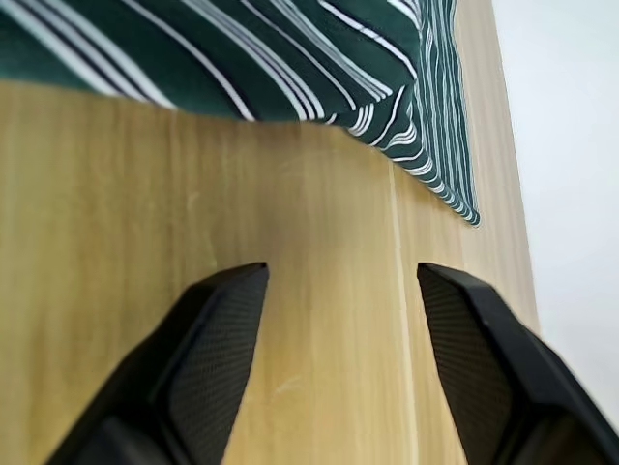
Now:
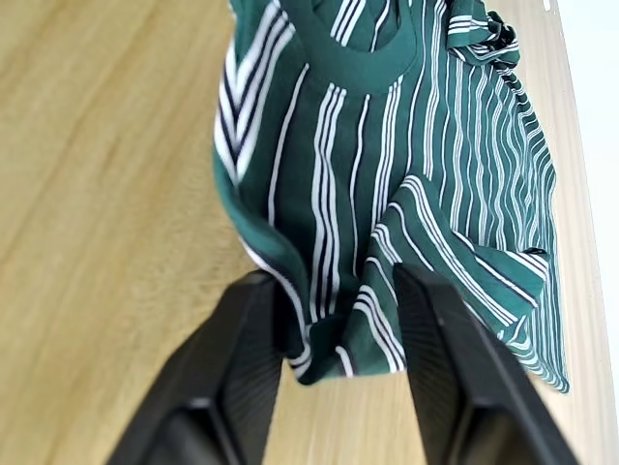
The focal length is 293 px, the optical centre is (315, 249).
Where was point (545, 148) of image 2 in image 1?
out of view
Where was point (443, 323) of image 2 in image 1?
on the gripper
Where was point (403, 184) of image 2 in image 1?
out of view
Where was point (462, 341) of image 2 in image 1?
on the gripper
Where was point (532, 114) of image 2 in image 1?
out of view
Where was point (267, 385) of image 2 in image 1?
on the gripper
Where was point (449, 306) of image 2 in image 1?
on the gripper
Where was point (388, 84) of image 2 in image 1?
out of view
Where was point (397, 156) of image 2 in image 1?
out of view
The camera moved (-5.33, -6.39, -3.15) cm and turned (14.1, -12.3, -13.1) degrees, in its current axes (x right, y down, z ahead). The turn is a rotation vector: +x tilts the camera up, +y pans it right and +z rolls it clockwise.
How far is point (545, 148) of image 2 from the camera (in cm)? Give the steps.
Match in image 1: out of view, so can't triangulate
Estimated depth ≈ 37.1 cm
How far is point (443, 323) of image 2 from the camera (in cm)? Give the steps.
Match in image 1: it moves with the camera, so can't triangulate
Estimated depth ≈ 6.5 cm
